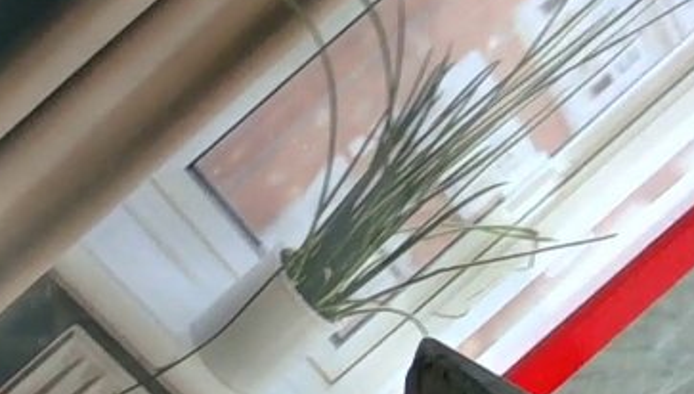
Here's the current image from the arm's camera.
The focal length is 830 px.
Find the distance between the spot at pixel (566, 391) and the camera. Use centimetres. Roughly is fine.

41 centimetres

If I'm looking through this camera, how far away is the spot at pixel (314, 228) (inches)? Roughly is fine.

13 inches

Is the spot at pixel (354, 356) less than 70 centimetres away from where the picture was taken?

yes

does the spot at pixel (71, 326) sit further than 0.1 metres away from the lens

yes

